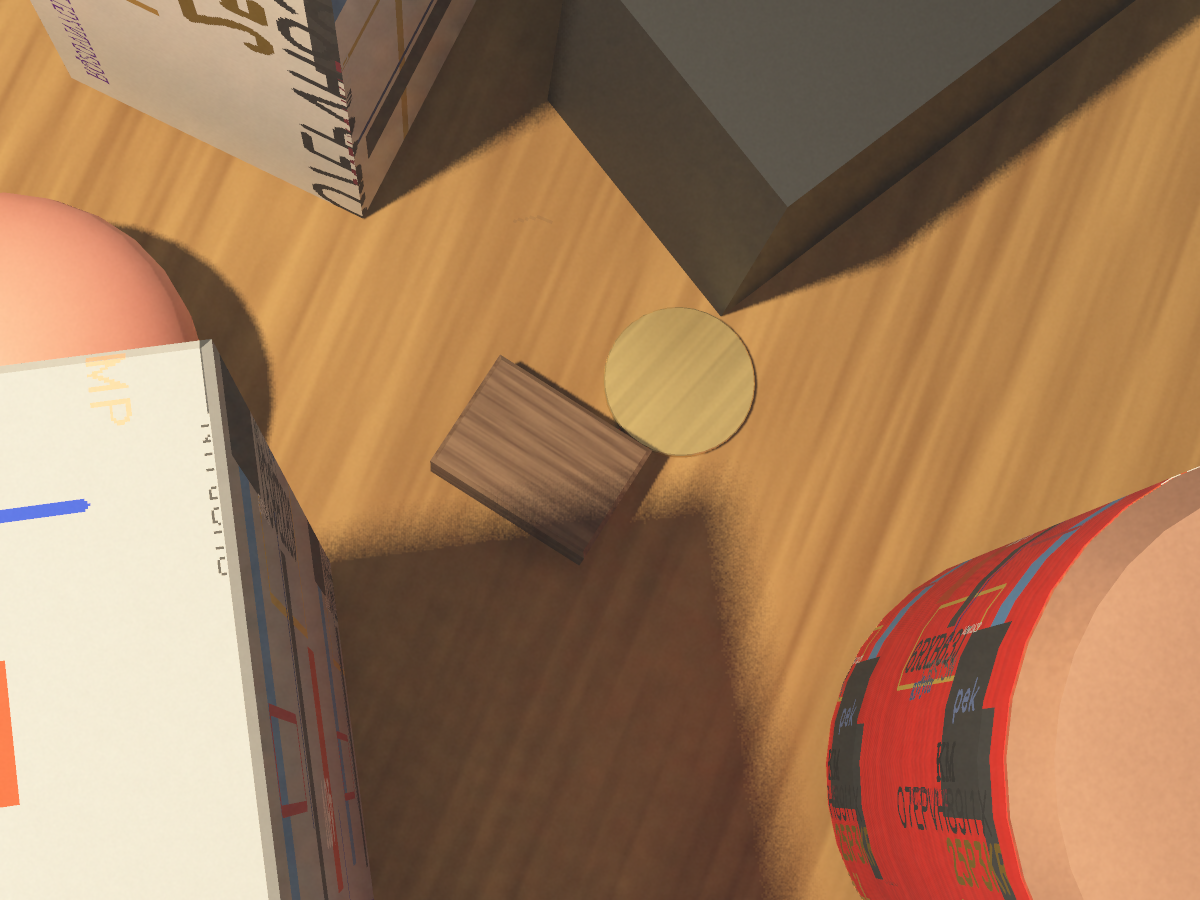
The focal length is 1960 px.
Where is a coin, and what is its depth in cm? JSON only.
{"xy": [679, 382], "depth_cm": 32.3}
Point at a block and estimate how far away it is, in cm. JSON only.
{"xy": [539, 459], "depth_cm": 30.9}
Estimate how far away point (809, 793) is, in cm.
31.6
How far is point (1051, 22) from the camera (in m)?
0.287
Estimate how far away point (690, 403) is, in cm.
32.2
